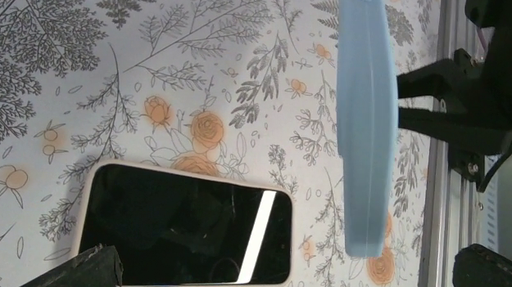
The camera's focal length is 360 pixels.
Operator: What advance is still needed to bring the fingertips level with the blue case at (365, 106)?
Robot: 17mm ahead.
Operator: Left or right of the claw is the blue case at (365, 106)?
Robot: right
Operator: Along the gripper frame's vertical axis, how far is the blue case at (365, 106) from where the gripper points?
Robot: The gripper should go 39mm up.
